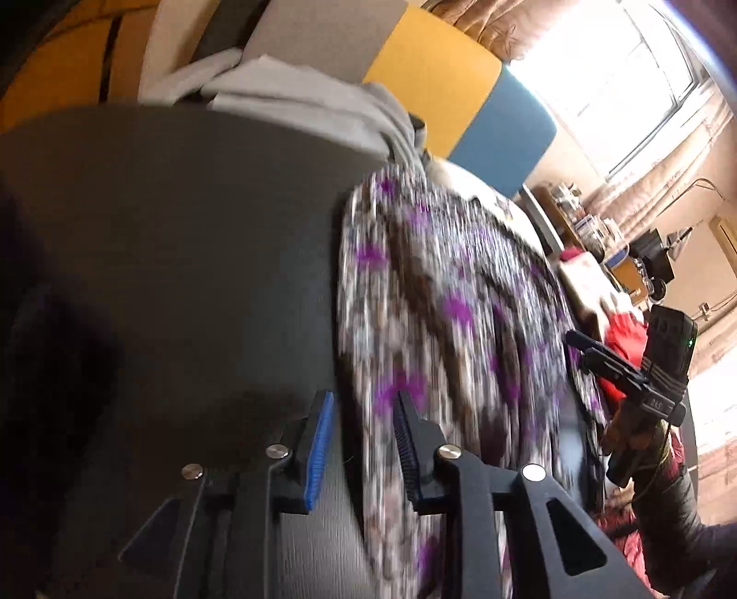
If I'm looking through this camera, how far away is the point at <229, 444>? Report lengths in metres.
0.134
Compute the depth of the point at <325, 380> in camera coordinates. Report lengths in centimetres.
17.9
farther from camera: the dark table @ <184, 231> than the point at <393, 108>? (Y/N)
N
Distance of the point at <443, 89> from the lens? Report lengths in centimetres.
62.5
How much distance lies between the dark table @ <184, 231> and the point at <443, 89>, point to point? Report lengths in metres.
0.863
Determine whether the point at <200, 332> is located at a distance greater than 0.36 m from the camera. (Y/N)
N
